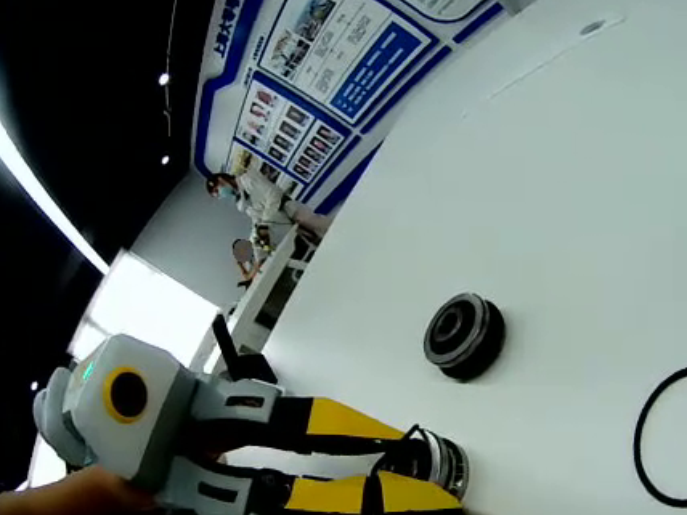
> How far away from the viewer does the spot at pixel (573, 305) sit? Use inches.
4.8 inches.
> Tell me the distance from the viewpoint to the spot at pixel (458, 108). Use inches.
19.5 inches.
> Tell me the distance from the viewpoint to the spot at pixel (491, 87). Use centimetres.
41.4 centimetres.
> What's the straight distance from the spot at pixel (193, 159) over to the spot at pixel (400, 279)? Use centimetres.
443.2 centimetres.
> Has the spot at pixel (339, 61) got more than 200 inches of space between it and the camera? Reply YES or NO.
NO.
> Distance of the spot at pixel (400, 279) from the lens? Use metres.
0.298 metres.
